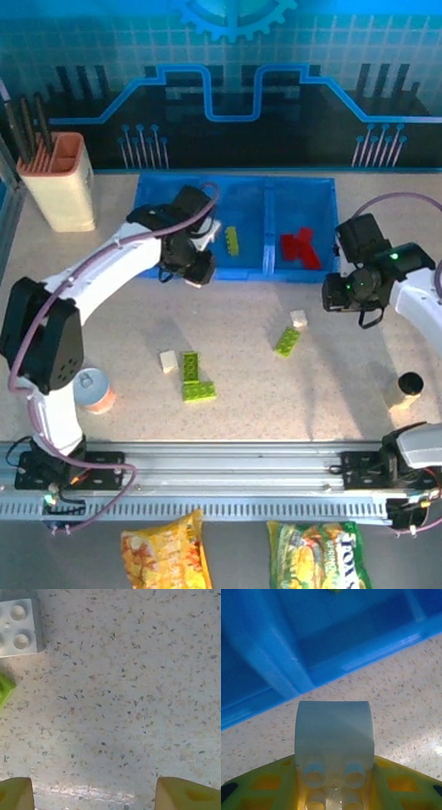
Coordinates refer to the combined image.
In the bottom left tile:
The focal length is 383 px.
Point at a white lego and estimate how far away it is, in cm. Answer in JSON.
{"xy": [9, 628], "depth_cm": 21.5}
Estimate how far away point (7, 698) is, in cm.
24.0
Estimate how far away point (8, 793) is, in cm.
8.0
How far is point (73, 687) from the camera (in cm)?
23.6
